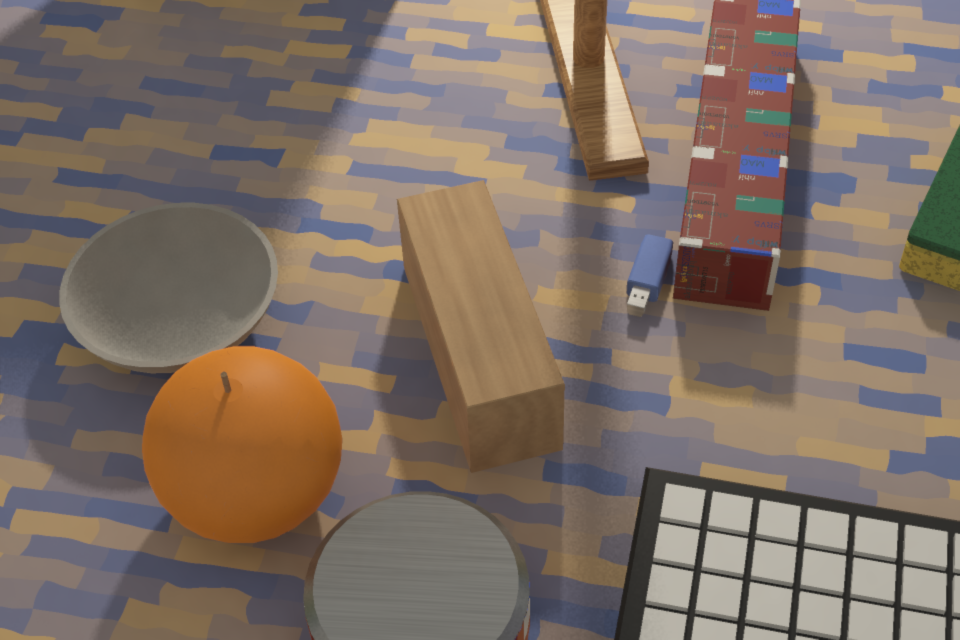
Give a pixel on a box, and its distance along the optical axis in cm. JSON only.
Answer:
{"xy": [740, 156], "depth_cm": 66.5}

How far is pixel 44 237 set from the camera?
698 mm

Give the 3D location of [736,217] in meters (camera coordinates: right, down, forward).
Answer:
(0.115, -0.046, 0.640)

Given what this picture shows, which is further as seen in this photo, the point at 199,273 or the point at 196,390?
the point at 199,273

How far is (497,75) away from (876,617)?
14.21 inches

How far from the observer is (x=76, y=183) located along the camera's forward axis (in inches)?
28.38

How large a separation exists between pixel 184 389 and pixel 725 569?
8.67 inches

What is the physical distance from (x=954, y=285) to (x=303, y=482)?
316 millimetres

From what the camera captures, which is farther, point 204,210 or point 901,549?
point 204,210

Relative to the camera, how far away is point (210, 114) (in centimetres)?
75.1

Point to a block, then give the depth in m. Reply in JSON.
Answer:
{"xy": [481, 327], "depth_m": 0.592}

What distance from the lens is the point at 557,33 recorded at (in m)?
0.77

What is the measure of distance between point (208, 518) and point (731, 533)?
20.5cm

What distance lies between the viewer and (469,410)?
56.8 cm

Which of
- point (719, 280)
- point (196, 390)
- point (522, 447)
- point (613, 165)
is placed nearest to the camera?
point (196, 390)

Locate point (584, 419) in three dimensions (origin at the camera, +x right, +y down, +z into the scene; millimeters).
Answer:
(45, 43, 619)

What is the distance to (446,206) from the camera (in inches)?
25.07

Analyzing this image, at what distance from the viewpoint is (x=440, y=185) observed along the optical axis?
71.2 cm

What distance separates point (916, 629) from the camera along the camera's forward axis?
0.53m
